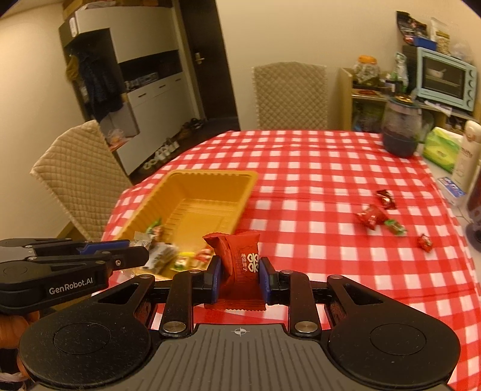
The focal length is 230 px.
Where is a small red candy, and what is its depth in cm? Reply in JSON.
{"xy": [423, 242], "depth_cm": 29.5}
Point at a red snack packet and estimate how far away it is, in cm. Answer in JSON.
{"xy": [239, 291], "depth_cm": 12.3}
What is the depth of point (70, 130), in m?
0.767
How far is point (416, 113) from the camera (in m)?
0.434
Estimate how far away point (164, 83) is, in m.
2.450
